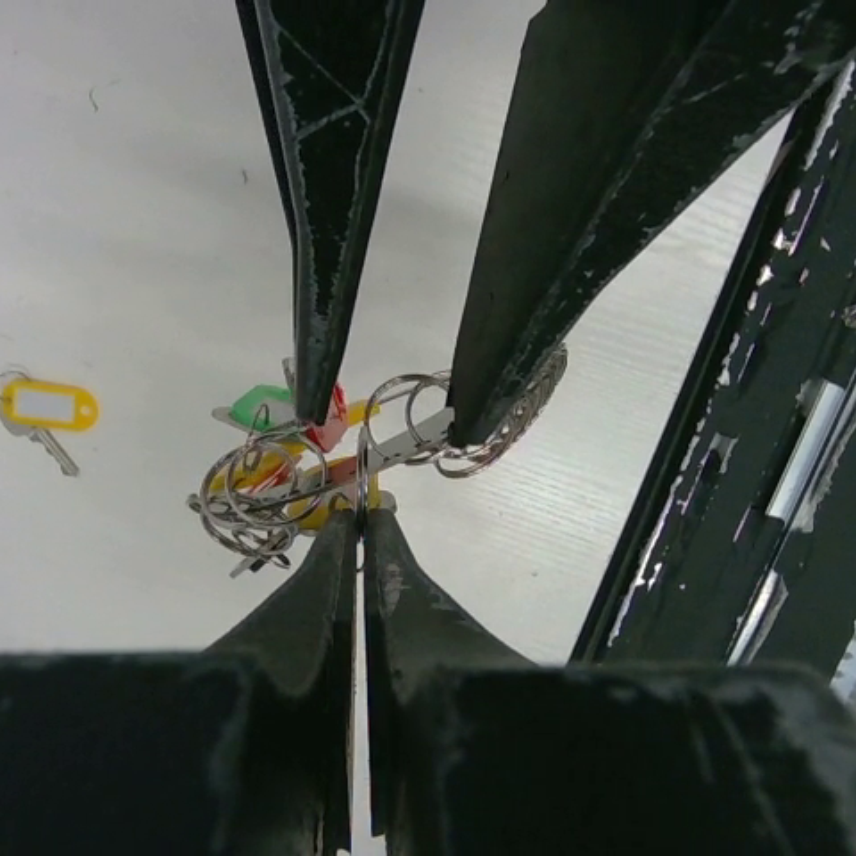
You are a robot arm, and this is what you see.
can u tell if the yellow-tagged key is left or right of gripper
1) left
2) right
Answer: 1
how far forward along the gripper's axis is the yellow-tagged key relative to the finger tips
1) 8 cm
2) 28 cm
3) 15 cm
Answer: 3
